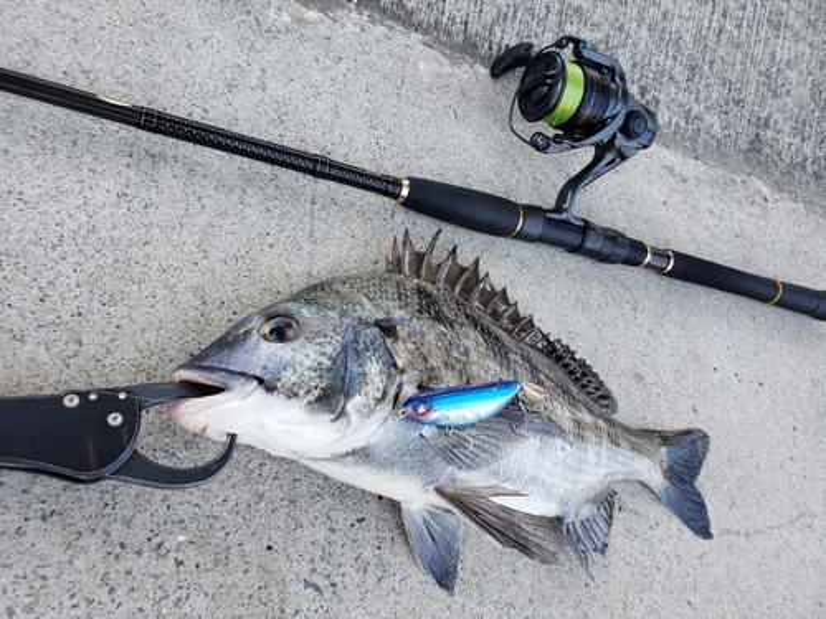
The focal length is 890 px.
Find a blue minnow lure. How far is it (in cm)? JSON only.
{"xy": [460, 403], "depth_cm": 54.0}
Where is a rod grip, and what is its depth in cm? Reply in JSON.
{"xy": [461, 207], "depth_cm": 68.4}
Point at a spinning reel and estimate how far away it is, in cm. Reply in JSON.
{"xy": [577, 109], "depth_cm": 69.4}
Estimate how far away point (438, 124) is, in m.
0.75
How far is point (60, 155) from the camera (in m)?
0.59
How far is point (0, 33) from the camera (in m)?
0.60
